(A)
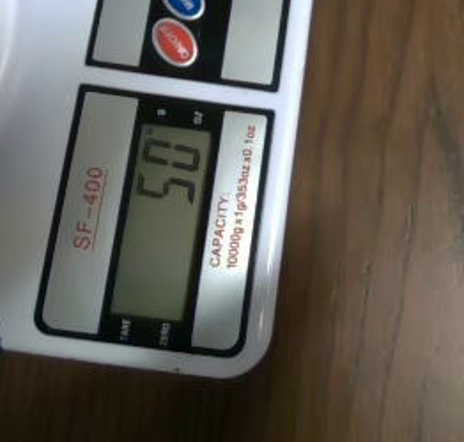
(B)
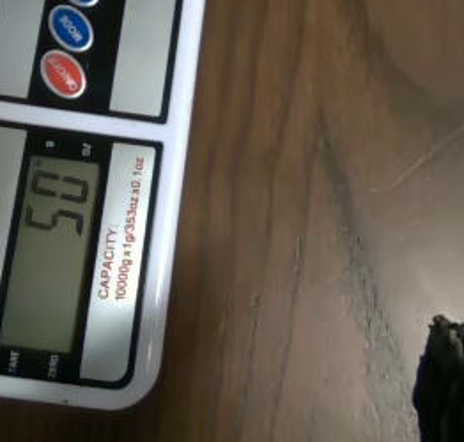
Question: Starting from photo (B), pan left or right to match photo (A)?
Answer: Left.

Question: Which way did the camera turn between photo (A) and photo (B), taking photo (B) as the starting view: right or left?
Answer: Left.

